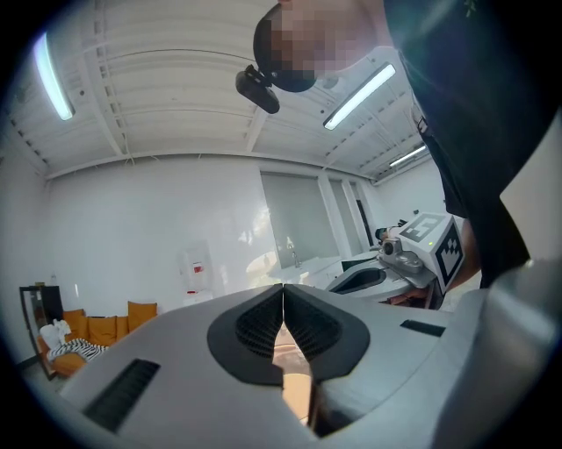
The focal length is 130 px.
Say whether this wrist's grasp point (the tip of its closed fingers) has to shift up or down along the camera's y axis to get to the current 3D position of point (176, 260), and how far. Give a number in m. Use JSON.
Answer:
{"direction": "down", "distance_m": 0.435}

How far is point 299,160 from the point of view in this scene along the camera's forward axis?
272.5cm

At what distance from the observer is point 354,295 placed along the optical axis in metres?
0.122

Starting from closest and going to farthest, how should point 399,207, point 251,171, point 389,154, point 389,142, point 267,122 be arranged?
1. point 267,122
2. point 251,171
3. point 389,142
4. point 389,154
5. point 399,207

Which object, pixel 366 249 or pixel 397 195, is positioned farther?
pixel 397 195

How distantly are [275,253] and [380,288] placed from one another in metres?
2.008

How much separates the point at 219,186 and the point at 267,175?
3.539ft

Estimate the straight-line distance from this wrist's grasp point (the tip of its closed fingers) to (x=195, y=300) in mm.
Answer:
1558

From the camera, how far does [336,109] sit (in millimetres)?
1416

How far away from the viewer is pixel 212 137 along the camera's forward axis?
176.0cm

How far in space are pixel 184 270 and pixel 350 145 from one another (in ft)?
12.104

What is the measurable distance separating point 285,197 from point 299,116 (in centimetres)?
153.5

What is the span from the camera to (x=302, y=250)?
253.2cm

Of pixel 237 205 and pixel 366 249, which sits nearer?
pixel 237 205

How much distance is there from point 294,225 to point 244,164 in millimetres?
1504

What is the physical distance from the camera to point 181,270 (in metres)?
1.202

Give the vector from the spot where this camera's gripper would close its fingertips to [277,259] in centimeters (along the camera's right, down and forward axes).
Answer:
(-5.7, 54.0, 194.3)

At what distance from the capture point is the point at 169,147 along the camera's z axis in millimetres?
1474

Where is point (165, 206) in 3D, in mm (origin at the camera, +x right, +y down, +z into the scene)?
(-1558, -211, 1459)

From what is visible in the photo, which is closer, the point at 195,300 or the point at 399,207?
the point at 195,300

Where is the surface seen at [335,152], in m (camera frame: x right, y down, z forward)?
(1.344, -1.718, 2.878)

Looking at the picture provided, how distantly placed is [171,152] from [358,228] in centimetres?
472.5

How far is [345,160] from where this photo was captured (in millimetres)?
3424

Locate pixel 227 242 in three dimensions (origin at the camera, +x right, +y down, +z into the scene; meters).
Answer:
(-0.730, 0.287, 1.763)

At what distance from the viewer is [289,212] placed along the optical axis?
103.85 inches

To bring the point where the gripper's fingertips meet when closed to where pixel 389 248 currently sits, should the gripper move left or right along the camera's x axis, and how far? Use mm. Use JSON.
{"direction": "right", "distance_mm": 150}

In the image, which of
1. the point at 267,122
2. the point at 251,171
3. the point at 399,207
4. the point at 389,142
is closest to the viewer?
the point at 267,122
